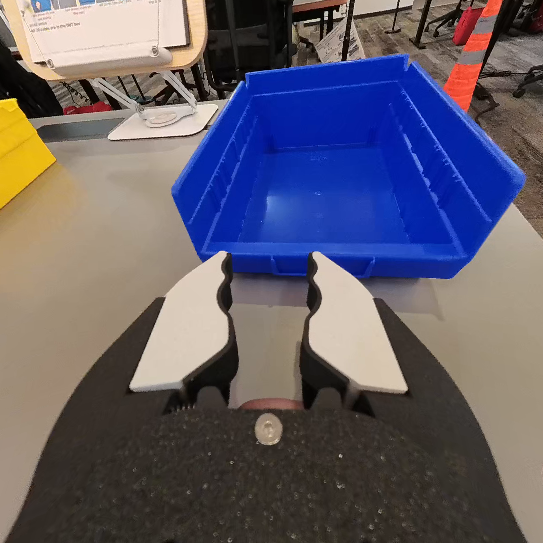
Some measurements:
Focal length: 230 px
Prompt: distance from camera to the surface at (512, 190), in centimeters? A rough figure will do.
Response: 13

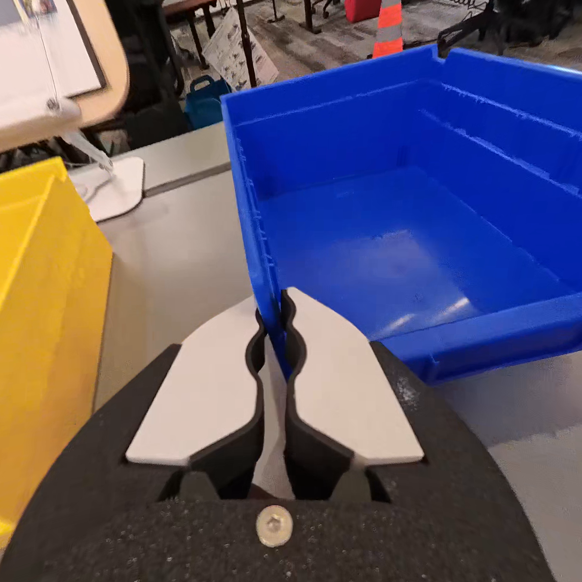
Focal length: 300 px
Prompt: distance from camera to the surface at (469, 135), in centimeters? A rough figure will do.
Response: 28

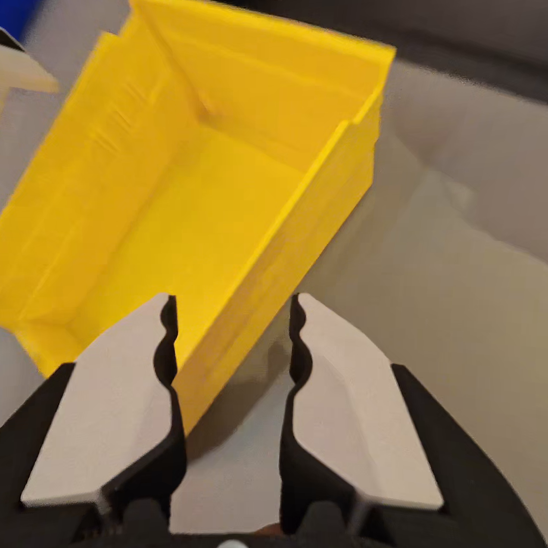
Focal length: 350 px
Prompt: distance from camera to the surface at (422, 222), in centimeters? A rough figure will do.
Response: 26

